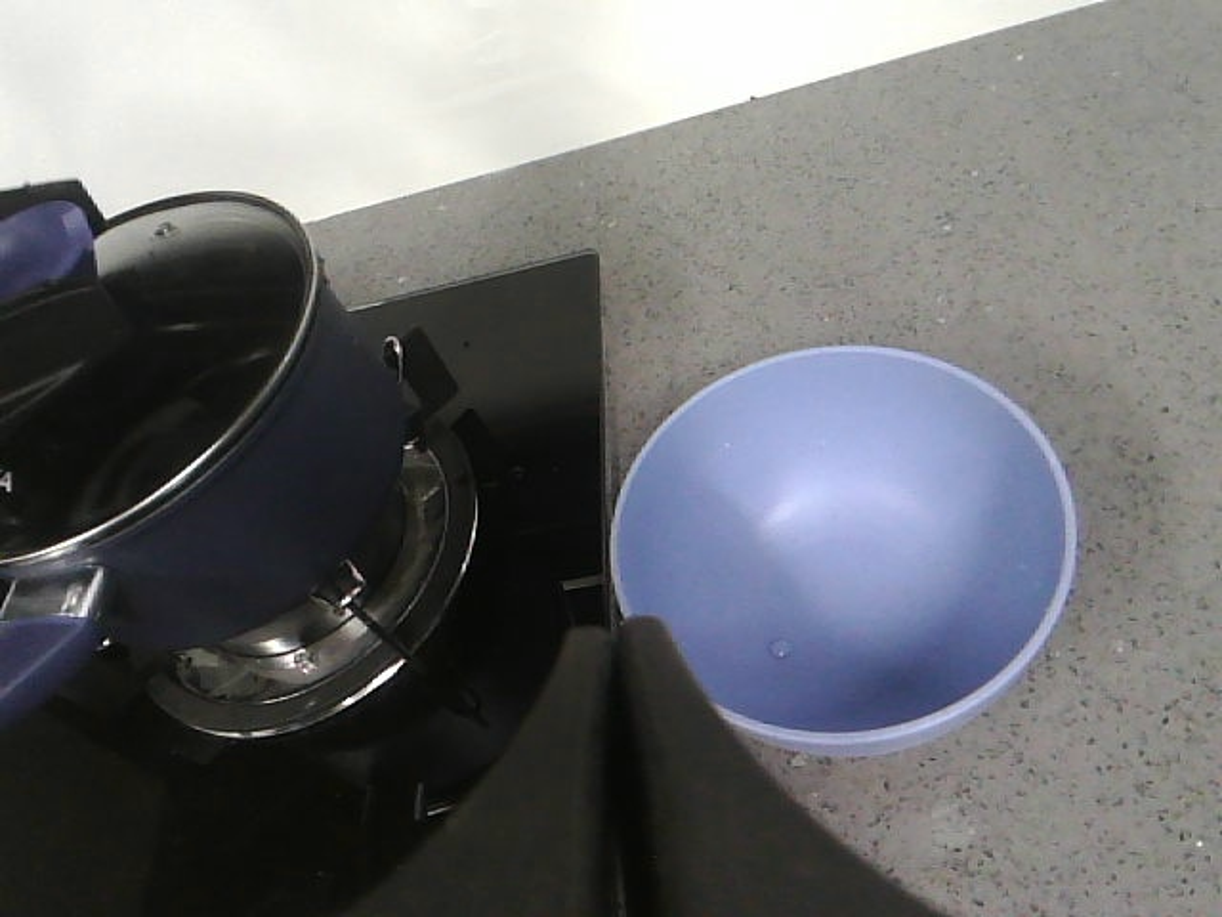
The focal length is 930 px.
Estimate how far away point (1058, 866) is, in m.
0.299
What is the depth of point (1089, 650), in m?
0.335
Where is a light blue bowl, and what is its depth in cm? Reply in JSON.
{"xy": [846, 530], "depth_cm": 37.0}
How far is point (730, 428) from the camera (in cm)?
36.5
